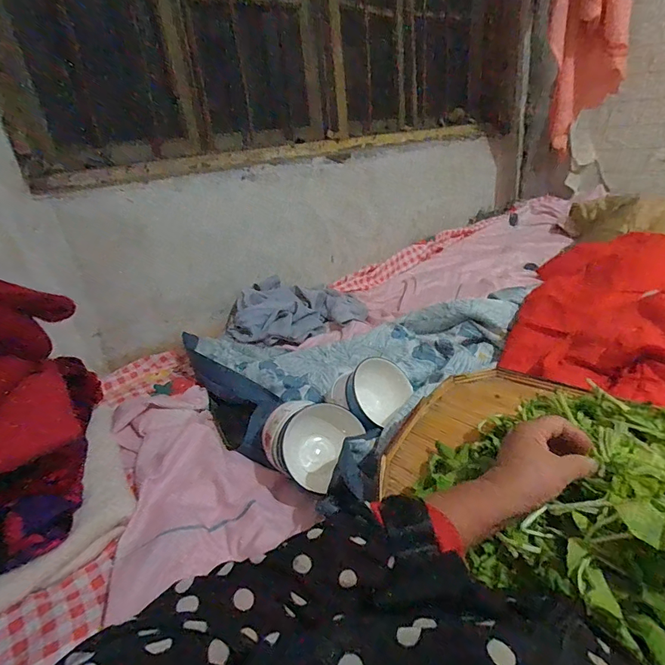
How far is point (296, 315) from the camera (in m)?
1.052
